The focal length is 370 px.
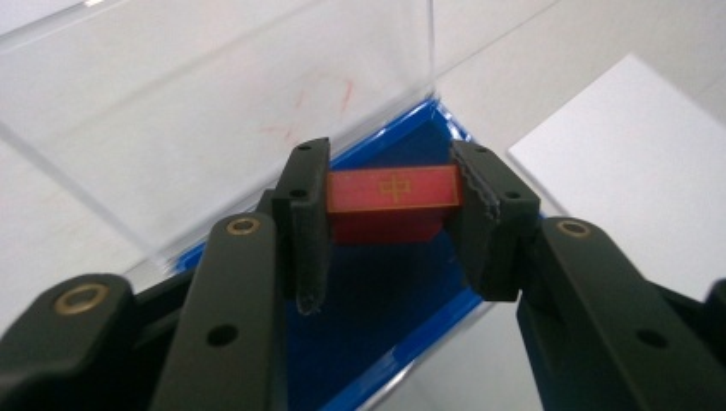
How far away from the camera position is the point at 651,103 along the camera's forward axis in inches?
7.72

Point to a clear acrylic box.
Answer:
(403, 324)

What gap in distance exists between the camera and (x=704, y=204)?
0.579 feet

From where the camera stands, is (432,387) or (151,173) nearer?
(432,387)

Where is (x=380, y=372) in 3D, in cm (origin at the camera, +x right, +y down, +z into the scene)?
(0.6, 5.9, 13.2)

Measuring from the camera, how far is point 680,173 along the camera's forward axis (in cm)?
18.2

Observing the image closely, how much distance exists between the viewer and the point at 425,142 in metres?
0.165

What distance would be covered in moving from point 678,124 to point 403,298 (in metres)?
0.176

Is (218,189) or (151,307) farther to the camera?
(218,189)

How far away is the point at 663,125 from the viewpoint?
19.1 cm

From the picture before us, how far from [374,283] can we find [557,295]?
0.083 m

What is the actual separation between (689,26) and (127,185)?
0.317m

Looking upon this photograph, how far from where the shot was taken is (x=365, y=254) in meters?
0.147

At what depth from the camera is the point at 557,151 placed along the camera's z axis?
18.2 centimetres

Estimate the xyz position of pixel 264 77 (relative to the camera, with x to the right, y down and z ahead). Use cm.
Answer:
(-5.0, -6.5, 19.0)

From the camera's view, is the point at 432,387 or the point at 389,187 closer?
the point at 389,187

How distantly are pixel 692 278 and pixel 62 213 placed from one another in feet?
0.913

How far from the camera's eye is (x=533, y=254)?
79 mm
